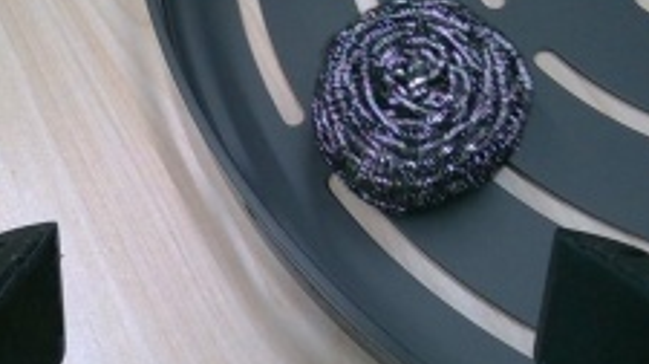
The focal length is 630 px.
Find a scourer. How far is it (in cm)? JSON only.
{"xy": [419, 102], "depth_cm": 16.4}
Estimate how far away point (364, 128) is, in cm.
16.6
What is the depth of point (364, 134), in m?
0.166
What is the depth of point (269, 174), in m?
0.206
